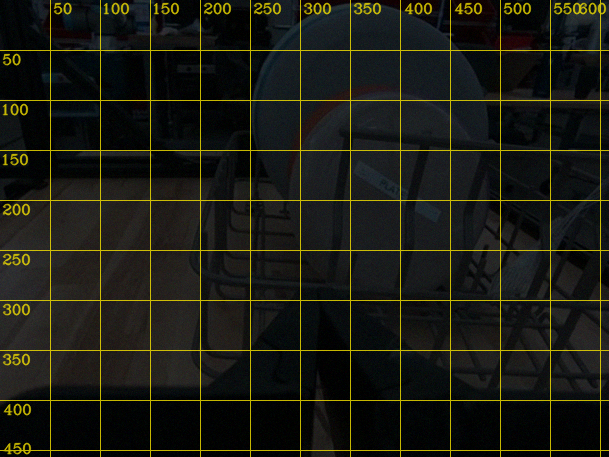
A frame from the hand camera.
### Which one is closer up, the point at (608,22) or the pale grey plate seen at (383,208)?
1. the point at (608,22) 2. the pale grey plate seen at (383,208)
2.

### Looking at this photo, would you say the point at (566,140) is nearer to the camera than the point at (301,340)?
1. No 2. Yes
1.

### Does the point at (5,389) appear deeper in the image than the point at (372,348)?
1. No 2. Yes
2.

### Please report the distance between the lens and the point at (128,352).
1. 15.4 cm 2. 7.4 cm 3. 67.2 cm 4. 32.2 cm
4.

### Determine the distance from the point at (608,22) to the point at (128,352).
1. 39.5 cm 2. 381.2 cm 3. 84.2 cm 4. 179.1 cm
2.

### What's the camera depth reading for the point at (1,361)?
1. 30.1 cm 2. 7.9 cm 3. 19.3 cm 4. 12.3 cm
1.

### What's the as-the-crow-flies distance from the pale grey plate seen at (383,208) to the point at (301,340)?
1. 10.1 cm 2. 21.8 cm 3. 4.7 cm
2.

